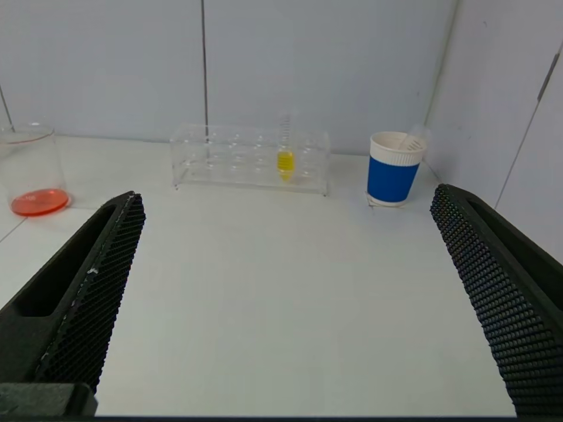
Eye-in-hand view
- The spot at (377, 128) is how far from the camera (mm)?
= 721
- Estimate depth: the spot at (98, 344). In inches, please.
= 3.4
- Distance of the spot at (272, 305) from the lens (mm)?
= 377
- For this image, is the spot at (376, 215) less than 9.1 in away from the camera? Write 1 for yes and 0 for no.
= 0
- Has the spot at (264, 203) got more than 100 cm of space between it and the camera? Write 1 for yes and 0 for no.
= 0
